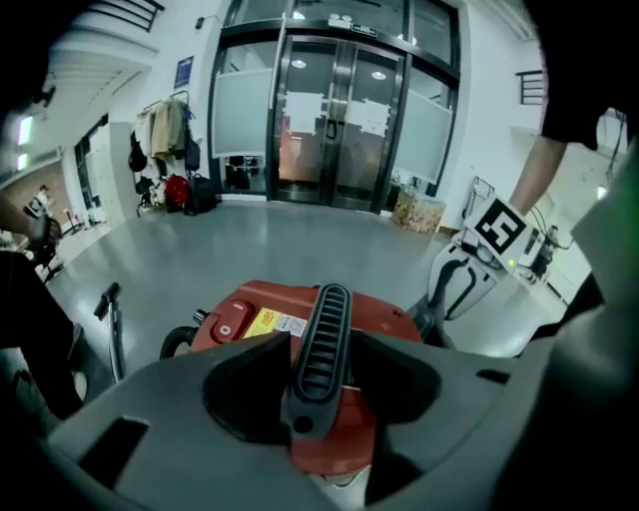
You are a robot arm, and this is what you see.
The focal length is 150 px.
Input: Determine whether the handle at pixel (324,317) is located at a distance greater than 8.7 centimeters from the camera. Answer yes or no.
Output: yes
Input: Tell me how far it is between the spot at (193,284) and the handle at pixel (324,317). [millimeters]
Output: 908
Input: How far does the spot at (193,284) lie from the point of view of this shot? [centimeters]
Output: 67.5
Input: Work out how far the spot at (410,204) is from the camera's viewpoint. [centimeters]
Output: 175.7
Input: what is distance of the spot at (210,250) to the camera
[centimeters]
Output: 96.0
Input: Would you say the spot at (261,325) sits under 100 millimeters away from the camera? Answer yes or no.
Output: no
